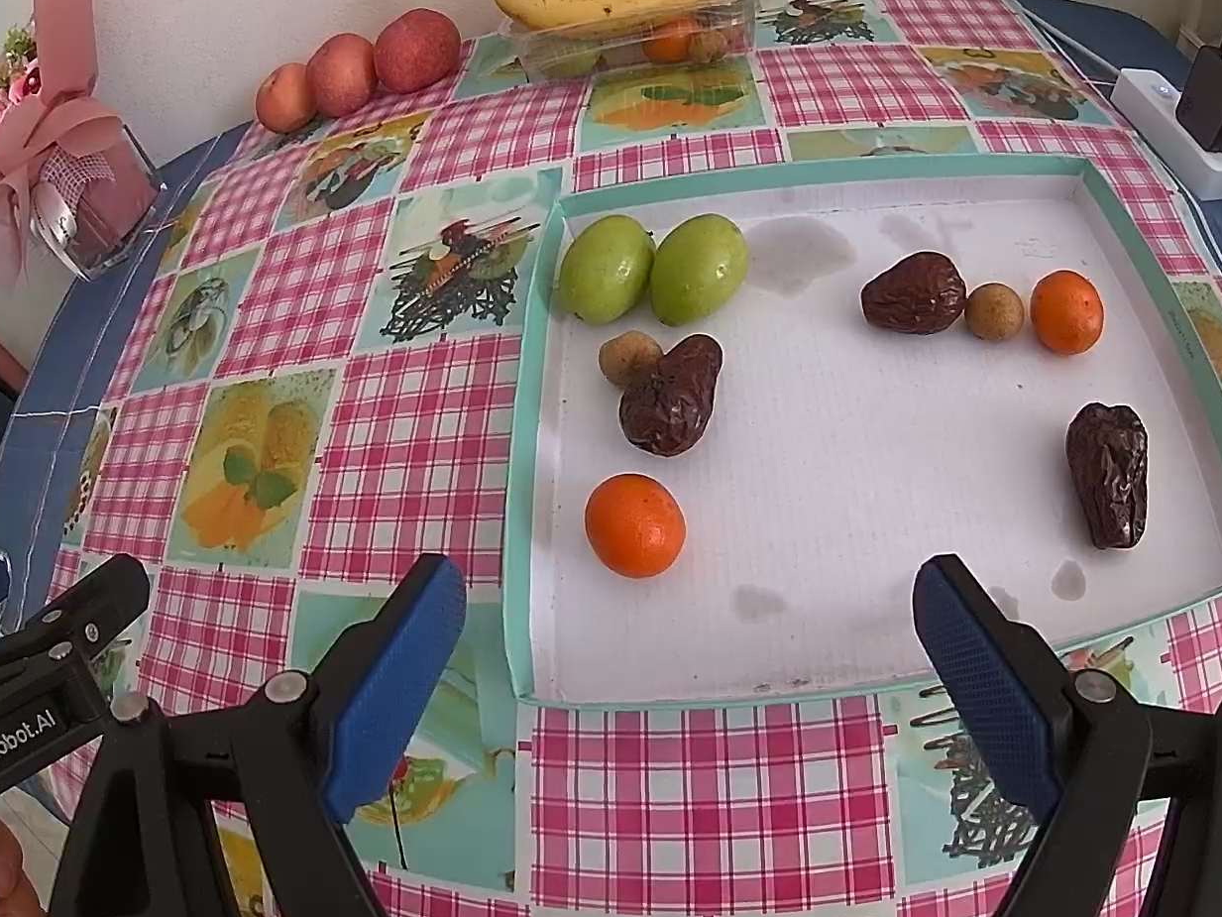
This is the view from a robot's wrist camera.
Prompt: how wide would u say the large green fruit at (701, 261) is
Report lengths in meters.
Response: It's about 0.044 meters across.

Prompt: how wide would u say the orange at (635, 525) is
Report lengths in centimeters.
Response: roughly 3.1 centimeters

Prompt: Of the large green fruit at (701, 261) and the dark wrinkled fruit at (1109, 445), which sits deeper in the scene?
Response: The large green fruit sits farther back.

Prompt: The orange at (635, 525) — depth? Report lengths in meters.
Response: The orange at (635, 525) sits about 0.191 meters away.

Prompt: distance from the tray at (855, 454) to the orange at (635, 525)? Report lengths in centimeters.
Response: Somewhere around 8.8 centimeters.

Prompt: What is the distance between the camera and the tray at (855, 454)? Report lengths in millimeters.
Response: Roughly 223 millimeters from the viewpoint.

